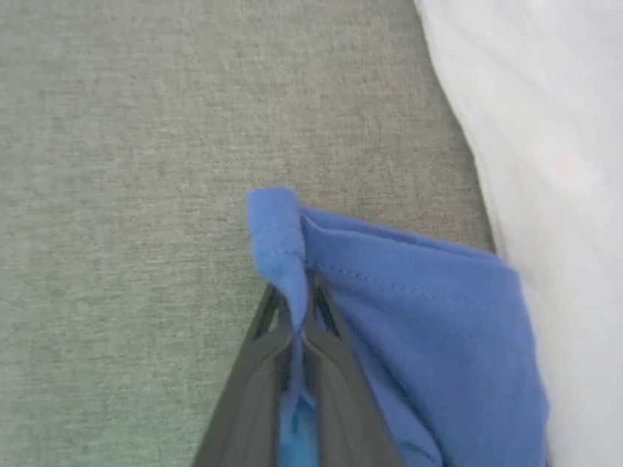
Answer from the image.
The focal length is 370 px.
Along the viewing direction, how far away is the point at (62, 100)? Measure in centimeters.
13.1 cm
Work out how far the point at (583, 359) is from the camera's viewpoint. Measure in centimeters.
12.4 cm
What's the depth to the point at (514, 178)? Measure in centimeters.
13.2 cm
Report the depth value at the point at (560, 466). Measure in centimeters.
12.0 cm
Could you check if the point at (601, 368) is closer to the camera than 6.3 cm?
No
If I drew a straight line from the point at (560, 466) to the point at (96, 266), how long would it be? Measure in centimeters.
16.9 cm
